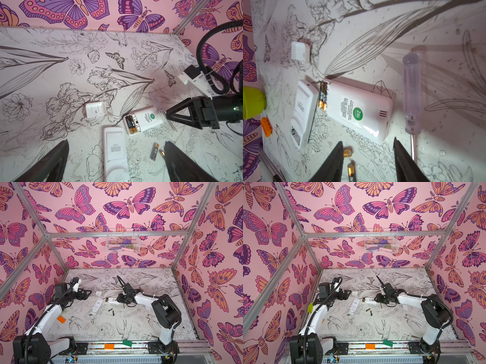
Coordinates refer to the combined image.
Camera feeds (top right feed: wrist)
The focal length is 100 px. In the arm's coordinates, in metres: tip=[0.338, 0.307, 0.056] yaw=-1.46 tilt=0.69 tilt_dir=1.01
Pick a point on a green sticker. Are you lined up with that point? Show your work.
Green sticker: pixel (357, 109)
Spot straight below the gripper: (380, 134)
Gap right in the image ≈ -0.030 m
Gap up in the image ≈ 0.023 m
Image right, in the arm's axes = (cos(yaw), sin(yaw)) = (cos(-1.46), sin(-1.46)) = (0.111, -0.994)
Image up, in the arm's axes = (-sin(yaw), cos(yaw)) = (0.994, 0.111)
Move = gap right × image right + gap up × image up = -0.030 × (0.111, -0.994) + 0.023 × (0.994, 0.111) = (0.020, 0.032) m
Target = tip + move = (0.338, 0.307) + (0.020, 0.032) = (0.358, 0.339) m
Distance to move = √(0.020² + 0.032²) = 0.038 m
Lined up (within 0.02 m)? 0.038 ≥ 0.02, so no
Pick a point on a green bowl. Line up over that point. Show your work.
Green bowl: pixel (251, 102)
Spot straight below the gripper: (380, 134)
Gap right in the image ≈ -0.445 m
Gap up in the image ≈ -0.004 m
Image right, in the arm's axes = (cos(yaw), sin(yaw)) = (cos(-1.46), sin(-1.46)) = (0.111, -0.994)
Image up, in the arm's axes = (-sin(yaw), cos(yaw)) = (0.994, 0.111)
Move = gap right × image right + gap up × image up = -0.445 × (0.111, -0.994) + (-0.004) × (0.994, 0.111) = (-0.053, 0.442) m
Target = tip + move = (0.338, 0.307) + (-0.053, 0.442) = (0.285, 0.749) m
Distance to move = √((-0.053)² + 0.442²) = 0.445 m
Already lined up (within 0.02 m)? 0.445 ≥ 0.02, so no
